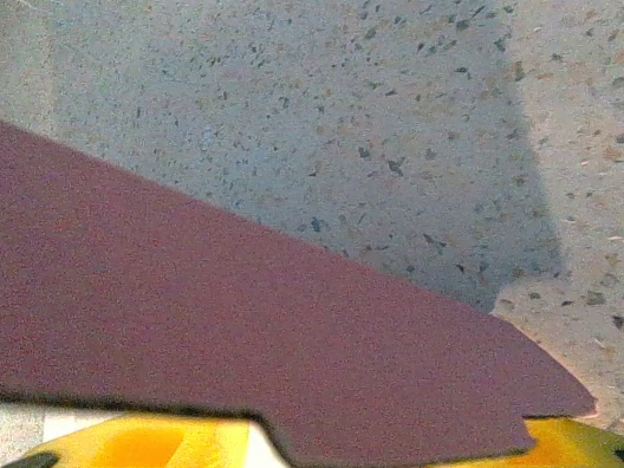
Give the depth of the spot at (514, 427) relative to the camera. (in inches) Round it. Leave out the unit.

3

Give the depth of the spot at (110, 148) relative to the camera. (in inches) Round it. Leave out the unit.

10

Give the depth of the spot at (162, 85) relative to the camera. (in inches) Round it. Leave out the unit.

8

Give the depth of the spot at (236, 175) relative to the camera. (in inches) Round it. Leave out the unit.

7

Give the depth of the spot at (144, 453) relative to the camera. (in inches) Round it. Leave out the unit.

3

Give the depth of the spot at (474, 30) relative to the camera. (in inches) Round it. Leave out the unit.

4

